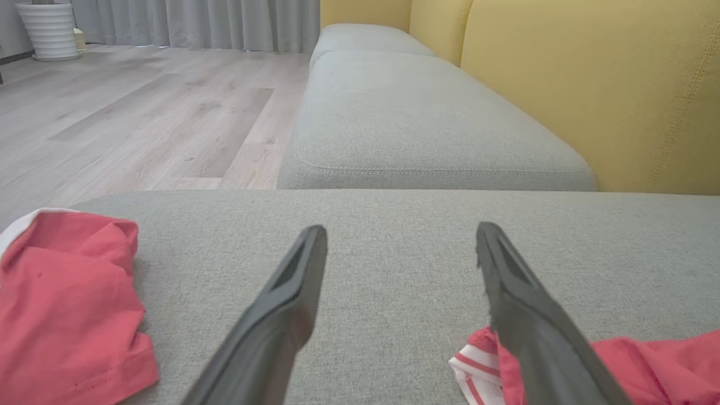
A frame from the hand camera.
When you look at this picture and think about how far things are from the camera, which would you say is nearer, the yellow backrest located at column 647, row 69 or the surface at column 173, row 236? the surface at column 173, row 236
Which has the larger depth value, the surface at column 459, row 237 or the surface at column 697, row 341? the surface at column 459, row 237
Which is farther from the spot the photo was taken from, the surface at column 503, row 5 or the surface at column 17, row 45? the surface at column 17, row 45
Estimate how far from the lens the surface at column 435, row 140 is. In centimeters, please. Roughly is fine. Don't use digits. sixty-six centimetres
